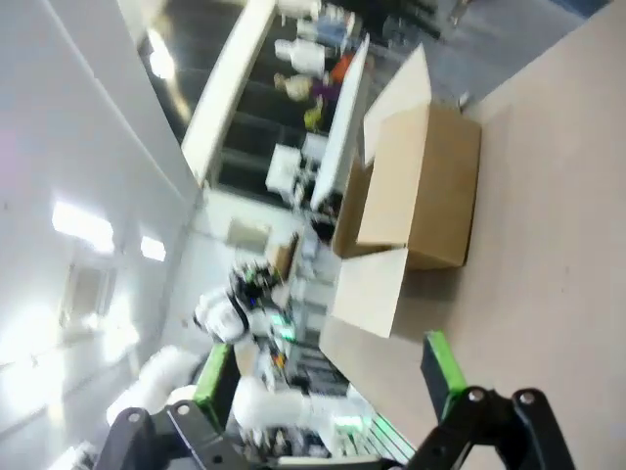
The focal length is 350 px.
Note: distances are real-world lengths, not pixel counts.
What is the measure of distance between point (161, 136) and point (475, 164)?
12.668 ft

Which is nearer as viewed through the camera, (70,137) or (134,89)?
(70,137)

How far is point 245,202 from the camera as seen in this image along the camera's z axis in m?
5.840

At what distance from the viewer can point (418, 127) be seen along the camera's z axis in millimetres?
518

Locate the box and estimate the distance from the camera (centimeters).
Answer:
(421, 191), 48.9 centimeters

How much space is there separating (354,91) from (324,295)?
2.480m

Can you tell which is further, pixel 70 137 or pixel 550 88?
pixel 70 137

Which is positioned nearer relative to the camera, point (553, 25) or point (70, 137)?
point (553, 25)

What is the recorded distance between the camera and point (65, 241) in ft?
7.359

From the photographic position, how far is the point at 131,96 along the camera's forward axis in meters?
2.659

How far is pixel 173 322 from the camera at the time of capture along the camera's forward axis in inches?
214.50

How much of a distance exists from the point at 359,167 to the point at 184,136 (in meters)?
4.886

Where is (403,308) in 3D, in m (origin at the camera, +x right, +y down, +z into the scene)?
(0.174, 0.124, 0.665)

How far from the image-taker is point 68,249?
233.1 centimetres

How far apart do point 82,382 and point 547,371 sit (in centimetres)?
382.2

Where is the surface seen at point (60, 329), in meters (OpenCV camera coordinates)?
(-2.122, 0.704, 2.355)

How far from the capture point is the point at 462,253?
49.7 cm

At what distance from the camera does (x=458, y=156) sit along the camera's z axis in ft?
1.676
